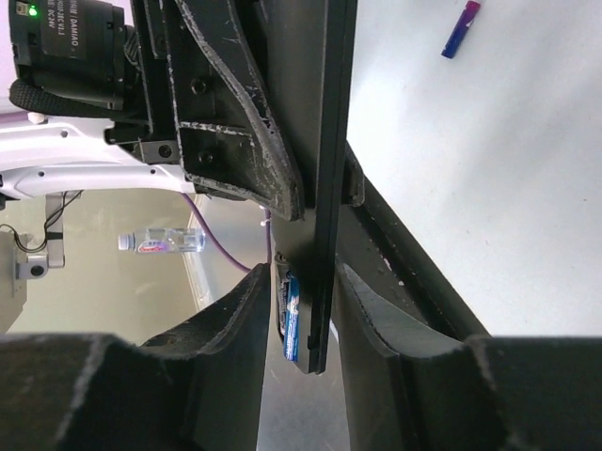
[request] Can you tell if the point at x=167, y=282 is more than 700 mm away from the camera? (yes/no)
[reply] Yes.
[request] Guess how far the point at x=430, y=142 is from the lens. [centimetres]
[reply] Depth: 33.2 cm.
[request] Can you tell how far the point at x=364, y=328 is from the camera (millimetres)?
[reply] Its depth is about 83 mm.
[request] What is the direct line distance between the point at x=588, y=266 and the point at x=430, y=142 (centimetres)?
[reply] Somewhere around 15.8 cm.
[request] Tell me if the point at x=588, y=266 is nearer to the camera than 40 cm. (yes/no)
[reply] Yes.
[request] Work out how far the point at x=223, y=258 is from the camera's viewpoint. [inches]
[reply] About 30.2 in.
